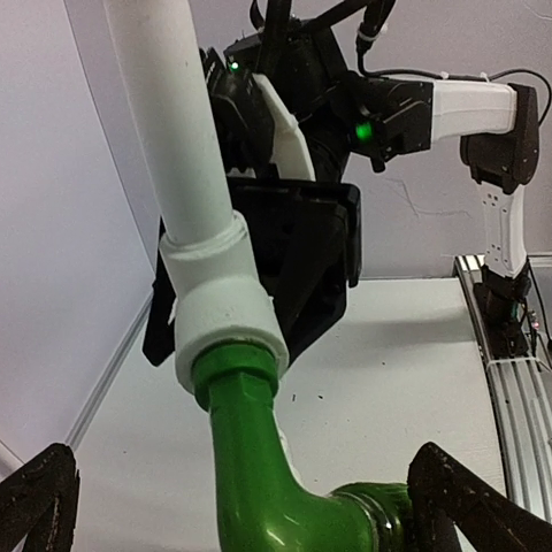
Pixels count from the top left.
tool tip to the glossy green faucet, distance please 1.6 cm
